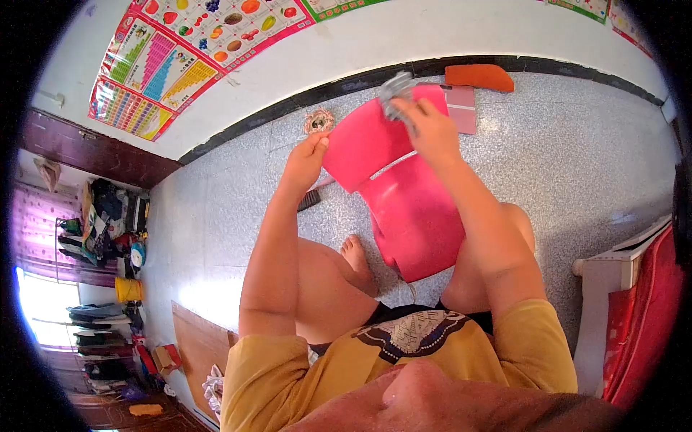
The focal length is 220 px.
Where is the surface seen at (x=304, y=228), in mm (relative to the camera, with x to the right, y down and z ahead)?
(-189, 72, 921)

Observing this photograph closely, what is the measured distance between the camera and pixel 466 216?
349 millimetres

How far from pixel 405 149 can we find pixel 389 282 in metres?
0.49

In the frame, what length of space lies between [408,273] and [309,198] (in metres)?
0.55

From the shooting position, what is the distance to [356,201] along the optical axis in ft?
2.84

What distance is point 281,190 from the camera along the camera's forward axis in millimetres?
351

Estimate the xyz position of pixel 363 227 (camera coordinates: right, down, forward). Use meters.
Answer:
(0.052, 0.062, 0.841)

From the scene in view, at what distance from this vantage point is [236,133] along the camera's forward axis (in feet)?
3.73

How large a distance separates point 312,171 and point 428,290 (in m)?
0.61

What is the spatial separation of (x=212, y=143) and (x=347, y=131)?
1198mm

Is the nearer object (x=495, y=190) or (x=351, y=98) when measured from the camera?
(x=495, y=190)

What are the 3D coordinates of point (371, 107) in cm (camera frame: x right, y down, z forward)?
(4.1, -19.7, 38.7)

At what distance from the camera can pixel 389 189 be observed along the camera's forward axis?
0.58m

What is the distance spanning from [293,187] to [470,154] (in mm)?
692

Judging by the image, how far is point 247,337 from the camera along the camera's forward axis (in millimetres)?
264

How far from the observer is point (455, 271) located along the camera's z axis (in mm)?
445

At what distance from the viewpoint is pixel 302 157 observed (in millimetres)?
364

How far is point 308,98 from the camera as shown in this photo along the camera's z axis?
95.7 centimetres

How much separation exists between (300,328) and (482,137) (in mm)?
878
